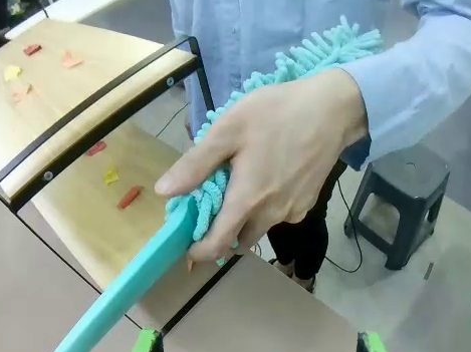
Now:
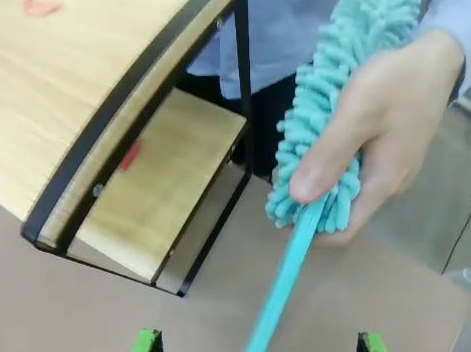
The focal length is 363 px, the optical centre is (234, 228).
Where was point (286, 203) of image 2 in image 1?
[174, 210]
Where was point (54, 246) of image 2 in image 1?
[9, 202]
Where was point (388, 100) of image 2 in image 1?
[249, 123]
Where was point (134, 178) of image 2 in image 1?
[126, 214]
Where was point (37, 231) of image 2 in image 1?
out of view
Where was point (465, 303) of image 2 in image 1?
out of view
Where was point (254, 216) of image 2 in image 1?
[241, 283]
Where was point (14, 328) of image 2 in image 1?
[14, 330]
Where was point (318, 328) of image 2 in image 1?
out of view
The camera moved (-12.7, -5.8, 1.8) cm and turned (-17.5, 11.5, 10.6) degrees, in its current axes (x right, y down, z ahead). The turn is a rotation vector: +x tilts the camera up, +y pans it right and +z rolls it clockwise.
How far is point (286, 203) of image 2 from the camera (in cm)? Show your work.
Match in image 1: (174, 210)
Lens distortion: small
Without the rotation = (174, 210) rotated by (17.5, -11.5, -10.6) degrees = (75, 110)
Disparity in x = 75 - 286 = -211 px
Pixels from centre = 75 - 234 = -159 px
Depth = (focal length * move right - pixels from centre * move ahead) / disparity = (363 * (-12.7) - (-159) * 1.8) / (-211) = (-4610.1 - (-286.2)) / (-211) = -4323.9 / (-211) = 20.5 cm
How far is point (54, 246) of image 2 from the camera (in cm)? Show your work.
Match in image 1: (9, 202)
Lens distortion: too large to triangulate
Depth ≈ 16.5 cm
